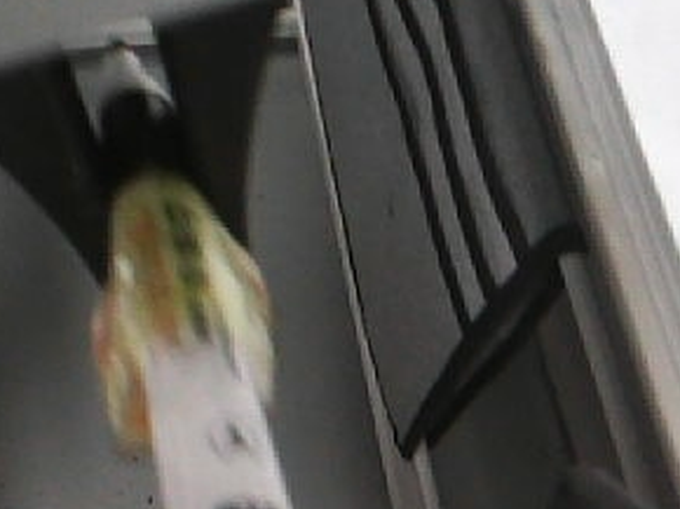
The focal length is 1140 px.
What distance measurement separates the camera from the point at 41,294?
3.926 feet

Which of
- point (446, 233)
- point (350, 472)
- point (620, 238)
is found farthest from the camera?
point (350, 472)

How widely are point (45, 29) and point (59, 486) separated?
1090mm

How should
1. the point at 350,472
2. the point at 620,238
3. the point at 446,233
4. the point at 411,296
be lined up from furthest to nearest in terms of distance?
the point at 350,472, the point at 411,296, the point at 446,233, the point at 620,238

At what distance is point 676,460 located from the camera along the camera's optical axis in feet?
0.98

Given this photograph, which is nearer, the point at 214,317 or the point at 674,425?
the point at 214,317

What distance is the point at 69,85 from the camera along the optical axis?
0.532 ft

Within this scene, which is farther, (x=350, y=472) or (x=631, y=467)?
(x=350, y=472)

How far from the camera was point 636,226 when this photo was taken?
1.052 feet

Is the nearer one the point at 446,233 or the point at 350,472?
the point at 446,233

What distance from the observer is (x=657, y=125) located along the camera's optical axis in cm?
32.4

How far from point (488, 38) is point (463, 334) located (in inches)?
5.60

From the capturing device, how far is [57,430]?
3.697 ft

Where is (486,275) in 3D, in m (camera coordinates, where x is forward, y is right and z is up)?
(0.512, 0.064, -0.009)

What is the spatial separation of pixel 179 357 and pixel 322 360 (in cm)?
106.9

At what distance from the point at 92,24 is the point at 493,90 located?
0.43m

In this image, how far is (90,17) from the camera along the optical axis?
0.225 ft

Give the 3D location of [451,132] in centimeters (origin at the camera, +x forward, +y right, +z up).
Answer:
(53.8, 5.2, 5.7)

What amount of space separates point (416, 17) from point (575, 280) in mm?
180

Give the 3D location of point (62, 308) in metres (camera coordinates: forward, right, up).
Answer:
(1.192, -0.293, -0.057)

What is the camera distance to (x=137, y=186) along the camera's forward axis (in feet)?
0.55

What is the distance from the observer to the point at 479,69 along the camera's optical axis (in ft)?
1.63

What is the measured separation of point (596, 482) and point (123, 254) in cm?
7.4
